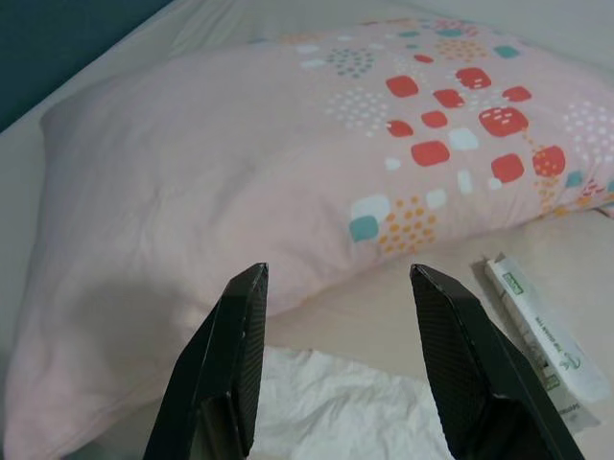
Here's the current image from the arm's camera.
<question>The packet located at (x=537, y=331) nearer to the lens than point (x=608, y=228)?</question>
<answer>Yes.</answer>
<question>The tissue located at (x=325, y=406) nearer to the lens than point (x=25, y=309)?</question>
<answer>No.</answer>
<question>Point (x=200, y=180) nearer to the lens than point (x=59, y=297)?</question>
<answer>No.</answer>
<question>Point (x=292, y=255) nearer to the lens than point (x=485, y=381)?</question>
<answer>No.</answer>
